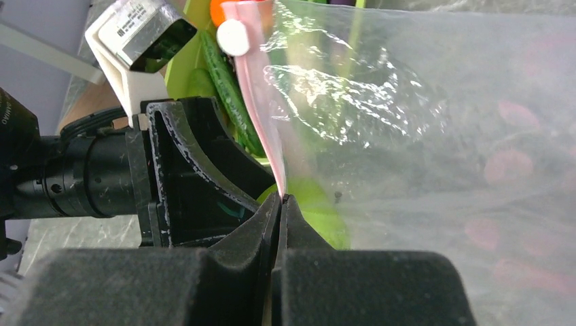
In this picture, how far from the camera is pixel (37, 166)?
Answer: approximately 17.6 cm
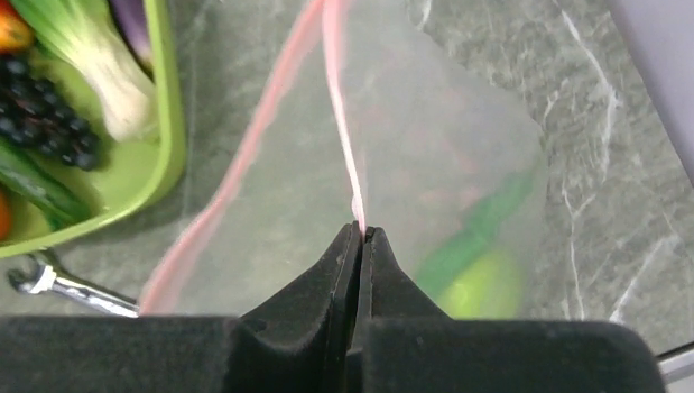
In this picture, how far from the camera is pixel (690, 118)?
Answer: approximately 39.7 cm
